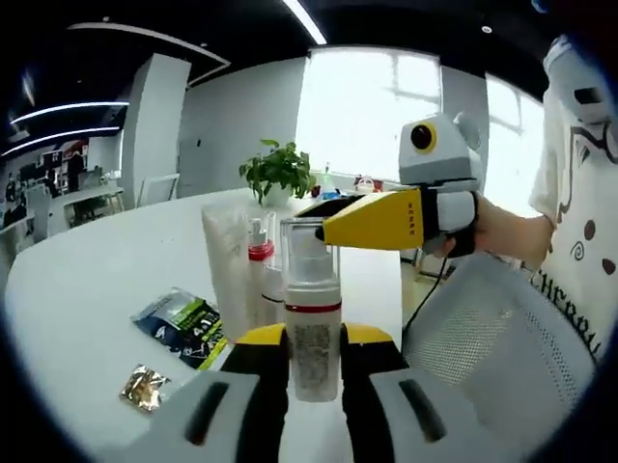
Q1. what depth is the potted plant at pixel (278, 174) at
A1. approximately 0.90 m

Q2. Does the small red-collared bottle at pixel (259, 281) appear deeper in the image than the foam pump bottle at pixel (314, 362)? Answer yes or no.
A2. yes

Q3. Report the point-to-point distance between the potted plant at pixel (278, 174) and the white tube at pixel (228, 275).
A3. approximately 0.79 m

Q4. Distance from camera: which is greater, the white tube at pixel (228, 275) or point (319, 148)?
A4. point (319, 148)

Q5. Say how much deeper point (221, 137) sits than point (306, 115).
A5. approximately 0.35 m

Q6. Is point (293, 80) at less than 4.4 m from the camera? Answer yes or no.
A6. yes

